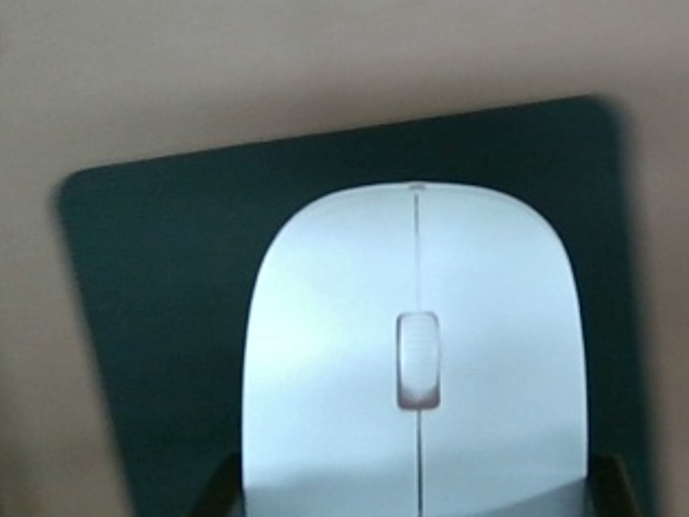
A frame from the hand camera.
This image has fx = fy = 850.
Pixel (x=666, y=136) is how far from the camera? I need it in cm. Tell me briefly. 23.4 centimeters, roughly.
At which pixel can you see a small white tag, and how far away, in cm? No small white tag in view, so I can't say.
Pixel (x=539, y=262) and the glossy white oval mouse at (x=417, y=433): distance? I need it in cm. Tell me briefly. Roughly 3.6 centimeters.
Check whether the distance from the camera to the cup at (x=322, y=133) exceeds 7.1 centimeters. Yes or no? I can't tell, because I don't see any cup.
